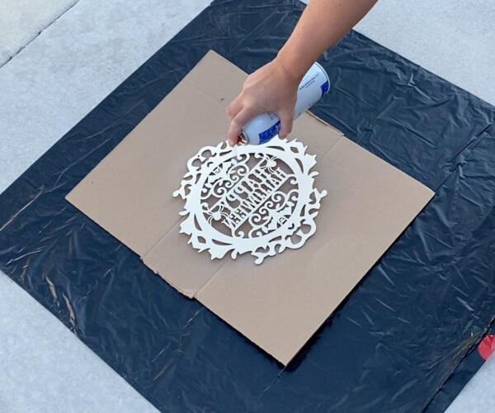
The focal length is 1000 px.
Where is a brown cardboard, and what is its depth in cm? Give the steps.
Position in the image: (240, 282)
Edge pixels: (101, 163), (376, 259)
Apparent span = √((376 − 101)² + (259 − 163)²) = 291 px
Real span ≈ 54.4 cm
Distance = focal length × real span ÷ apparent span = 1000 × 54.4 ÷ 291 = 186.9 cm
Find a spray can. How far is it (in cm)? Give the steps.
Position in the image: (302, 105)
Edge pixels: (240, 144), (327, 75)
Apparent span = √((327 − 240)² + (144 − 75)²) = 111 px
Real span ≈ 19.3 cm
Distance = focal length × real span ÷ apparent span = 1000 × 19.3 ÷ 111 = 173.9 cm
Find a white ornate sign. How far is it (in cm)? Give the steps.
Position in the image: (251, 199)
Edge pixels: (181, 212), (325, 191)
Apparent span = √((325 − 181)² + (212 − 191)²) = 146 px
Real span ≈ 27.2 cm
Distance = focal length × real span ÷ apparent span = 1000 × 27.2 ÷ 146 = 186.3 cm
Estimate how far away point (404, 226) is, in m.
1.84
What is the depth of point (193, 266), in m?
1.83
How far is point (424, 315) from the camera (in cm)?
178.9
